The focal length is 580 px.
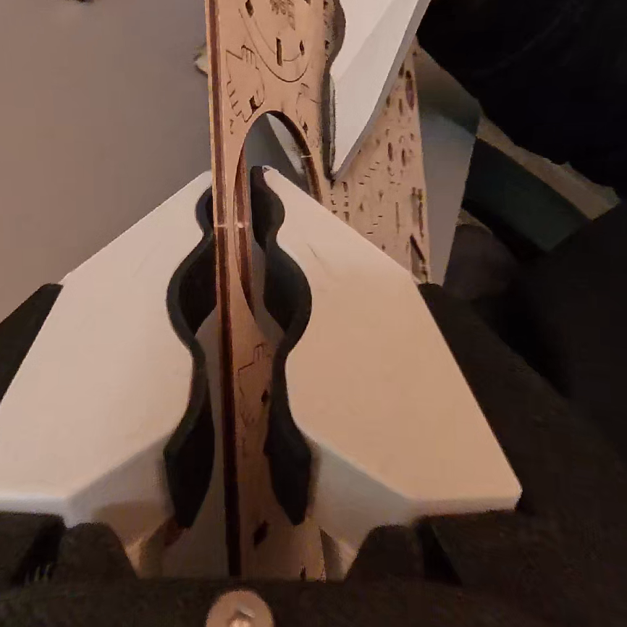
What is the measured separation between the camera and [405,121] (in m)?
0.21

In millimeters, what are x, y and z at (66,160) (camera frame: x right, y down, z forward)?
(-100, -63, 217)

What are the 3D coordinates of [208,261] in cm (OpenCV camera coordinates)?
(-2.0, -1.0, 10.4)

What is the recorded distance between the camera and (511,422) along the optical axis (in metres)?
0.08

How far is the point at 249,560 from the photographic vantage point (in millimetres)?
113

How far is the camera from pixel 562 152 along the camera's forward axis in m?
0.39

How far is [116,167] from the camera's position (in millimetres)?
229

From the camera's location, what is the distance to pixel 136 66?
26.1 cm

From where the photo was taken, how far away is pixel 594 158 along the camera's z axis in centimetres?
39.3

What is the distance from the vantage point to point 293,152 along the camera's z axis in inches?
5.94

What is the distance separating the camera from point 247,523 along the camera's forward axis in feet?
0.37

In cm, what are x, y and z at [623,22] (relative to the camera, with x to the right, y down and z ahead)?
(16.7, -16.3, 32.0)
